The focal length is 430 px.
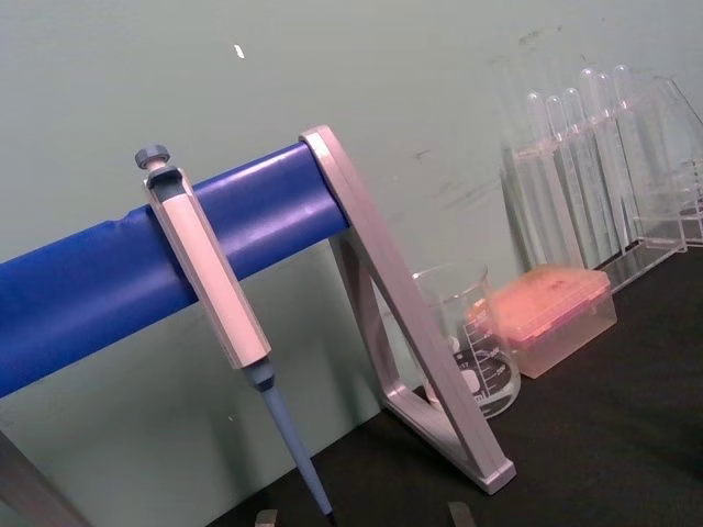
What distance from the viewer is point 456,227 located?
0.520 meters

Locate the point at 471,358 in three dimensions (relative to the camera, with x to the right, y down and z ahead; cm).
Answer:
(11.0, 9.5, 40.3)

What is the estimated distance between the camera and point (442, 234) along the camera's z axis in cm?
51.3

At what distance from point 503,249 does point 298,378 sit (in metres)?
0.301

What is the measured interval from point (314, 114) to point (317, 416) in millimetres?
318

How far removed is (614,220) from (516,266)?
155mm

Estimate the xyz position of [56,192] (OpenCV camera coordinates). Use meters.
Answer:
(-0.250, -0.054, 0.362)

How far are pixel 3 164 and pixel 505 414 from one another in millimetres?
483

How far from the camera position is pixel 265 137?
1.392 feet

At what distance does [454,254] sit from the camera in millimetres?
523

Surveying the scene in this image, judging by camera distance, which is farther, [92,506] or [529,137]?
[529,137]

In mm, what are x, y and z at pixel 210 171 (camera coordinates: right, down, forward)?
(-136, -81, 410)

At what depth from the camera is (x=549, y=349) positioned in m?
0.441

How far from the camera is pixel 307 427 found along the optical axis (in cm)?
46.2

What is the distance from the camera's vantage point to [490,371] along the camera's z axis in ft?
1.331

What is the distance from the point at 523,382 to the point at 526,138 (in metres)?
0.302

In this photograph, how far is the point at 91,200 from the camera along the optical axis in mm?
373

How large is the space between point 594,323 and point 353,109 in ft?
1.131

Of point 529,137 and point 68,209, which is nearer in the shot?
point 68,209

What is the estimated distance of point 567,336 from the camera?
0.449 m
